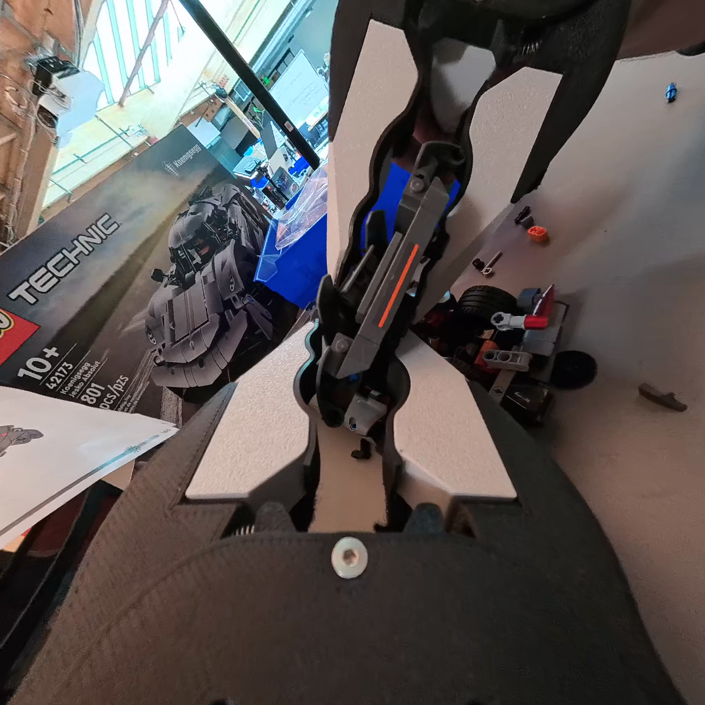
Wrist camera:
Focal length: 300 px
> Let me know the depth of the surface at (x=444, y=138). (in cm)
14.9
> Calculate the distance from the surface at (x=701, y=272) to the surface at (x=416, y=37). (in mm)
181
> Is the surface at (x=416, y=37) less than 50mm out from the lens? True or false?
False.
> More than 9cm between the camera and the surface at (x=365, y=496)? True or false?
True.
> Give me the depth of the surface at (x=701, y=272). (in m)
0.154
